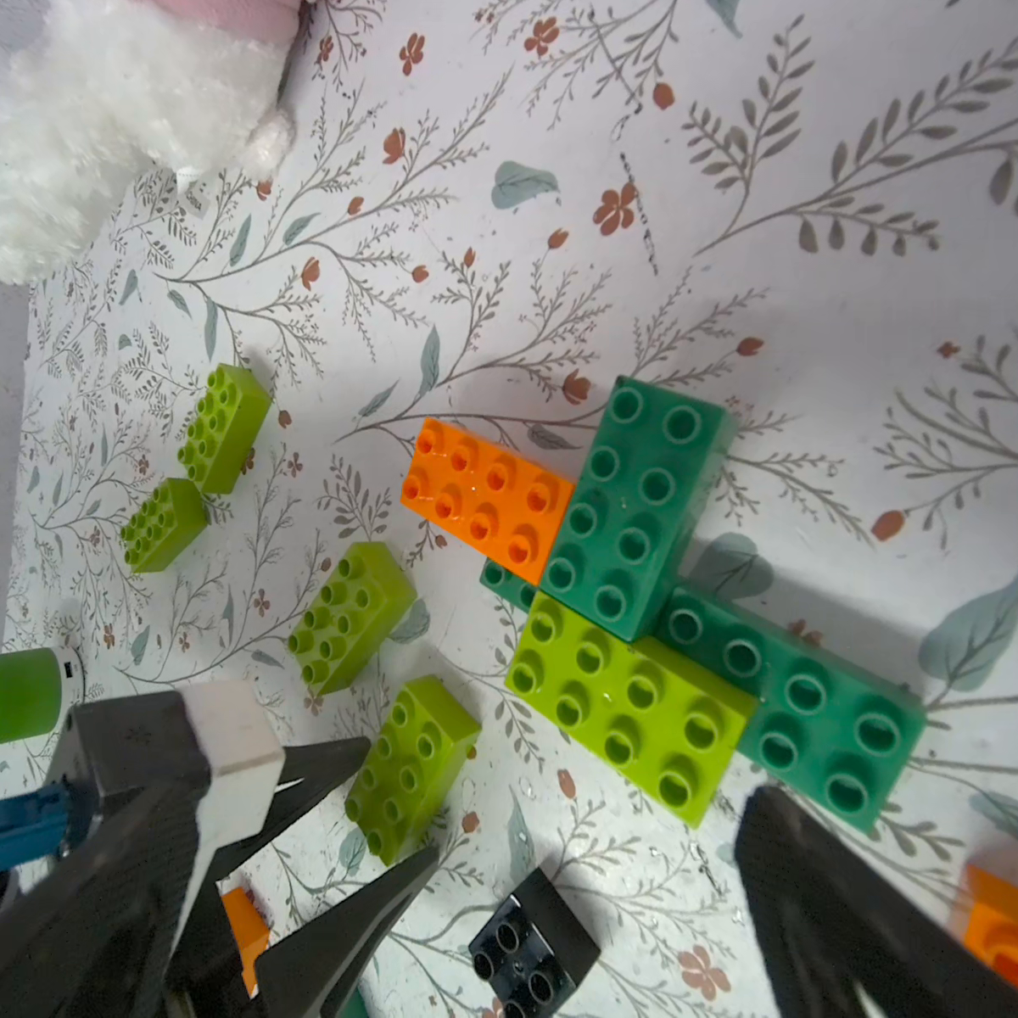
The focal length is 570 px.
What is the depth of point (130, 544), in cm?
37.8
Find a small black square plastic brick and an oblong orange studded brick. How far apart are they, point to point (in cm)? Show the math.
Small black square plastic brick: pixel (533, 948), depth ~ 19.1 cm
Oblong orange studded brick: pixel (499, 503), depth ~ 18.4 cm
Offset across the image ~ 14.0 cm
Depth offset = 19.1 - 18.4 = 0.7 cm
Distance = sqrt(offset across the image**2 + depth offset**2) = sqrt(14.0**2 + 0.7**2) = 14.0 cm
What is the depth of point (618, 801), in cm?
19.6
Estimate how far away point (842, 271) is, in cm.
16.4
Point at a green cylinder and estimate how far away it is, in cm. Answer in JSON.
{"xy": [18, 680], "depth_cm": 42.0}
